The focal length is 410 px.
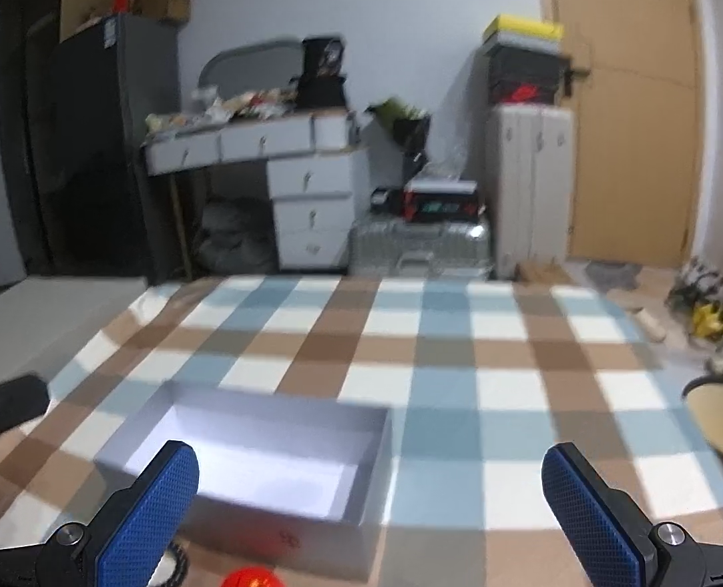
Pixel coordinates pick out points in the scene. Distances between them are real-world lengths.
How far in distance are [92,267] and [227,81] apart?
4.021 ft

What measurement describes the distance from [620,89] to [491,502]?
2.070m

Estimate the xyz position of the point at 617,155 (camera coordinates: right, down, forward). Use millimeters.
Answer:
(1240, -704, 1659)

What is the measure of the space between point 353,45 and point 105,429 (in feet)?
6.285

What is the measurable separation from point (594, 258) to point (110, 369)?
2119mm

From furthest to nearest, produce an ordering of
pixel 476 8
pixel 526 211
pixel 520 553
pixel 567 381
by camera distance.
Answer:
1. pixel 476 8
2. pixel 526 211
3. pixel 567 381
4. pixel 520 553

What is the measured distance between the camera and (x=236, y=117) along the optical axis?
1.582 m

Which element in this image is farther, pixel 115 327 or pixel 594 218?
pixel 594 218

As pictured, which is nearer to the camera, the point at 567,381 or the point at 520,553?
the point at 520,553

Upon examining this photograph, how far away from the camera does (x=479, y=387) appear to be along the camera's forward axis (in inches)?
14.46

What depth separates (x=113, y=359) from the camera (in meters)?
0.450

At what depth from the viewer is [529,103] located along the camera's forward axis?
134.5cm

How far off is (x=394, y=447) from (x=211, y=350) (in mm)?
263

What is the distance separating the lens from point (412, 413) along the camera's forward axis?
341 mm

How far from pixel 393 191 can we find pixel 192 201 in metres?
1.153

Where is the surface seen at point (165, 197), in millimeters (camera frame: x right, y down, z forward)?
(-974, -493, 1849)

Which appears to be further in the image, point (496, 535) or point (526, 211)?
point (526, 211)

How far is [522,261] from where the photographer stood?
1455 mm

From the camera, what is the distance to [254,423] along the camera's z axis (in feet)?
0.948

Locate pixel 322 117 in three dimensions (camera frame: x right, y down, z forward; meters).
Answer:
(-0.150, -0.676, 1.467)

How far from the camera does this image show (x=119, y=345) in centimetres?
48.7

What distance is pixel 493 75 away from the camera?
149.7 cm

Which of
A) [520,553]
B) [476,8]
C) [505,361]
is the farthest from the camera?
[476,8]
